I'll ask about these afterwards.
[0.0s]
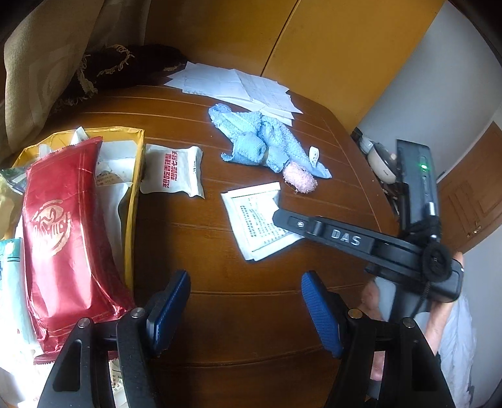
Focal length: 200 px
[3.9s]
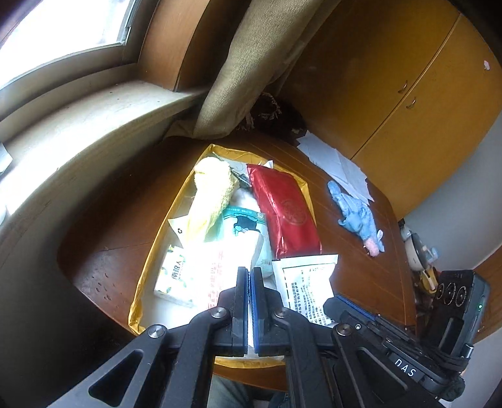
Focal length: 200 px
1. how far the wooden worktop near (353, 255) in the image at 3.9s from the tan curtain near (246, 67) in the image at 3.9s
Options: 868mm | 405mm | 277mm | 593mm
405mm
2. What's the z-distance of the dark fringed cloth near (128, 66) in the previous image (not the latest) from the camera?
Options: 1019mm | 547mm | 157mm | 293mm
293mm
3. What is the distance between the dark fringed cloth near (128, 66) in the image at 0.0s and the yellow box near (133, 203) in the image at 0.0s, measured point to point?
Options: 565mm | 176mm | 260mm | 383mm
383mm
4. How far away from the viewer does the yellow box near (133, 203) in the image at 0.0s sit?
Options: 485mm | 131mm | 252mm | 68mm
131mm
